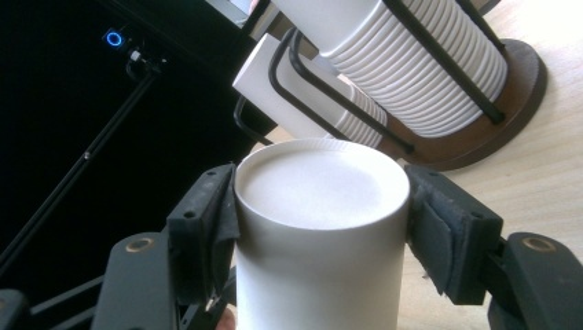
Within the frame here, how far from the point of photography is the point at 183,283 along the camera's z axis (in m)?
0.071

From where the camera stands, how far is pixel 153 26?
3.340 ft

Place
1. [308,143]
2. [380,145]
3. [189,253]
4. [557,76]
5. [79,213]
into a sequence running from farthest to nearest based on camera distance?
1. [79,213]
2. [380,145]
3. [557,76]
4. [308,143]
5. [189,253]

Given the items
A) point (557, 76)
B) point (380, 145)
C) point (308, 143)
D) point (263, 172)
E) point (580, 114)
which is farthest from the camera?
point (380, 145)

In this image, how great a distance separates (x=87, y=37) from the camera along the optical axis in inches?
36.43

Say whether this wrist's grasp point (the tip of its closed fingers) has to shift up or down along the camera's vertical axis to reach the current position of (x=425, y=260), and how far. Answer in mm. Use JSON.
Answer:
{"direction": "down", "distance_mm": 20}

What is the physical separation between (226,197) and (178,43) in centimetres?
114.7

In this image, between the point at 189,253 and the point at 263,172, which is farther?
the point at 263,172

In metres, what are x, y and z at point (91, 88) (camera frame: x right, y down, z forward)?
(-0.628, -0.240, 0.934)

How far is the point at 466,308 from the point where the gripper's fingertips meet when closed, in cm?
11.2

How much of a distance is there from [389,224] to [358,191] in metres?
0.014

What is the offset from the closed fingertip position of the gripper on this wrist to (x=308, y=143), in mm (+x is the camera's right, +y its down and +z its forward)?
(-2, -15, 7)

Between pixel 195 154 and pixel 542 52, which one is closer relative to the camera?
pixel 542 52

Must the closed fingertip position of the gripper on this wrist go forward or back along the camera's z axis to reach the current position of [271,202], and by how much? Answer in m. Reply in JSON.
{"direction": "back", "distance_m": 0.028}

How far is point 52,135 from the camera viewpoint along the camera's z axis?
87.9cm

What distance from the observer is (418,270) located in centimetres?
18.6

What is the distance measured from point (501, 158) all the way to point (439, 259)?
0.136 m

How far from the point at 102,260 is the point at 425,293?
3.409ft

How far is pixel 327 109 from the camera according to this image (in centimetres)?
25.0

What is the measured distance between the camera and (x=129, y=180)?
0.986 m

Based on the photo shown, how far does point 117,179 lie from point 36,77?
36.3cm

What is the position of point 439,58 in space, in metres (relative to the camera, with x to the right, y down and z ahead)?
(0.078, -0.056, 0.156)

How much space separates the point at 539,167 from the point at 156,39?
114.6 cm

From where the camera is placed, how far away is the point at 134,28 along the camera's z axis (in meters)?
0.990

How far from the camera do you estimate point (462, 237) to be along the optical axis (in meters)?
0.069

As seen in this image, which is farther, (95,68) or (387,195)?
(95,68)

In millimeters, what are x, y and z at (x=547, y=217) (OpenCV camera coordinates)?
(123, 25, 142)
